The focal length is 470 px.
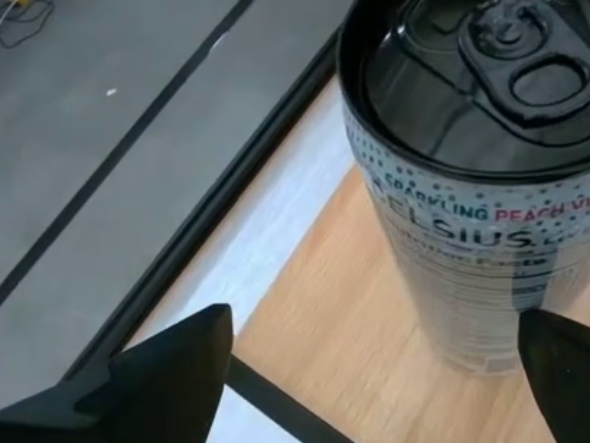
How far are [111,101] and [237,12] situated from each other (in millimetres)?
638

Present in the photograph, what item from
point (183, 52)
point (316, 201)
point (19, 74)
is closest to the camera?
point (316, 201)

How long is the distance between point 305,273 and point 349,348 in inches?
1.77

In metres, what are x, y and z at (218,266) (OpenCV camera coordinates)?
(-0.069, 0.041, 0.433)

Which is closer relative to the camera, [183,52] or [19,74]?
[183,52]

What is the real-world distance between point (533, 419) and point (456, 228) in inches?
5.47

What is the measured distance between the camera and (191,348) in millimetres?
83

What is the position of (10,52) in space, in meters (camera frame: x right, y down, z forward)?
(-1.372, -0.817, 2.397)

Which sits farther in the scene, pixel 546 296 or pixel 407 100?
pixel 546 296

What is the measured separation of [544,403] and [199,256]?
1.248 ft

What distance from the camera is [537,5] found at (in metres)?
0.07

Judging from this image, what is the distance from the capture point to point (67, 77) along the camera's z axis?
2.17 m

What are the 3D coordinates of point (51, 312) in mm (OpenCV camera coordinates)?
(-800, 301, 1587)

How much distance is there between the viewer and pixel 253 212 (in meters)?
0.45

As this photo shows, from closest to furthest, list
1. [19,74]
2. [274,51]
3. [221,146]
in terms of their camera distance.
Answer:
[221,146] < [274,51] < [19,74]

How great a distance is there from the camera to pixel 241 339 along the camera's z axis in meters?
0.23

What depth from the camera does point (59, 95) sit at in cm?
211.9

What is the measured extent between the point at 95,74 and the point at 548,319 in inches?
90.96

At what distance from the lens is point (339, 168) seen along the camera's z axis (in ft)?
1.44

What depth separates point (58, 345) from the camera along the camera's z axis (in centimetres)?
151.7

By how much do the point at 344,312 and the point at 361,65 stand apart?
158 millimetres

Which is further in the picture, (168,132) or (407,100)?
(168,132)

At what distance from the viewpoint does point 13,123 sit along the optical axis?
2125 millimetres
